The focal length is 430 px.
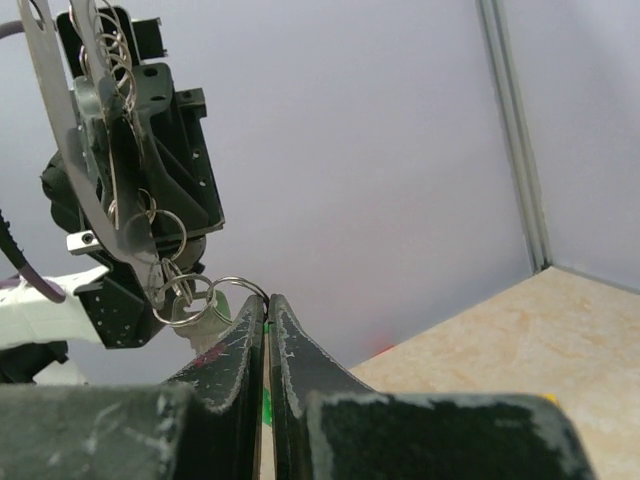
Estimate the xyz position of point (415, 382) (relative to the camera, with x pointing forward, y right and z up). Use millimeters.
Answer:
(719, 154, -233)

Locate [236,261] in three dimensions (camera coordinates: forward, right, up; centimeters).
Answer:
(75.4, -14.8, -3.8)

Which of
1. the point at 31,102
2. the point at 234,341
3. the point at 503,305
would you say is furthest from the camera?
the point at 503,305

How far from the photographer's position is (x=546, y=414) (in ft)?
0.11

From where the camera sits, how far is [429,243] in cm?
87.2

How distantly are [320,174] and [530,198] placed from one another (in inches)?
17.35

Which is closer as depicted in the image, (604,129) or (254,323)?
(254,323)

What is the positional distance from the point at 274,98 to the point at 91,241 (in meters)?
0.56

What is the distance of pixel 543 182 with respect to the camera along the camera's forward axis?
877mm

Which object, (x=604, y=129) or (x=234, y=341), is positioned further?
(x=604, y=129)

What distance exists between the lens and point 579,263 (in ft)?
2.88

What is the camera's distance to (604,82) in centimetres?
68.9

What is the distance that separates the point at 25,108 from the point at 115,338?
47.0 centimetres

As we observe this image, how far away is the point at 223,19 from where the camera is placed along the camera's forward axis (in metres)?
0.67

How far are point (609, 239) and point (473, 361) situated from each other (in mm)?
329

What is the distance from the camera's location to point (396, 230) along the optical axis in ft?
2.76

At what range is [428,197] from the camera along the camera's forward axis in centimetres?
85.0
